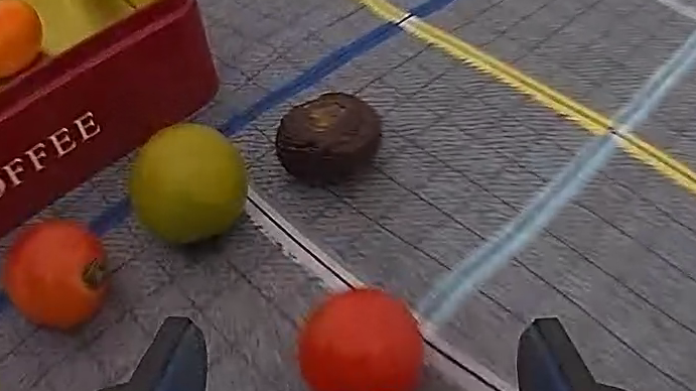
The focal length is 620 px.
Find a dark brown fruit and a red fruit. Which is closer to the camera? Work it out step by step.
Dark brown fruit: at (327, 124), depth ~ 19.5 cm
Red fruit: at (361, 347), depth ~ 13.8 cm
Depths: 13.8 < 19.5
Closer: red fruit
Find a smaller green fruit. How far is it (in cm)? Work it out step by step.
Position in the image: (188, 182)
Edge pixels: (174, 125), (201, 242)
Size in pixels = sqrt((201 - 174)**2 + (242 - 125)**2) = 120 px
True size ~ 3.6 cm
Depth = focal length * true size / size in pixels = 620 * 3.6 / 120 = 18.6 cm
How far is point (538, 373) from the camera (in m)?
0.101
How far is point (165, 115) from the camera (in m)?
0.227
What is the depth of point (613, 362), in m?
0.154
